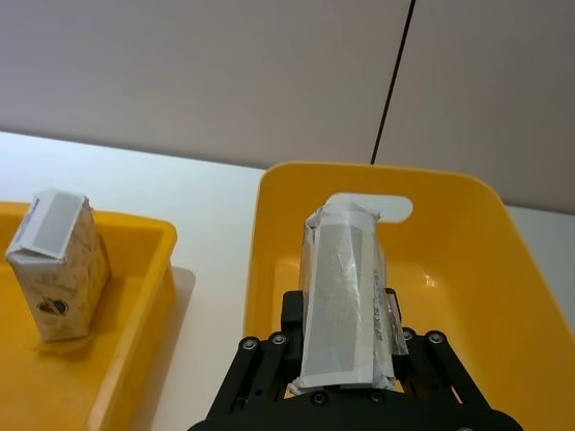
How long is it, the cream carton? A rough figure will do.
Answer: I make the cream carton about 11 centimetres.
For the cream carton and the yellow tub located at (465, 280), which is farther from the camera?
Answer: The yellow tub, it's more distant.
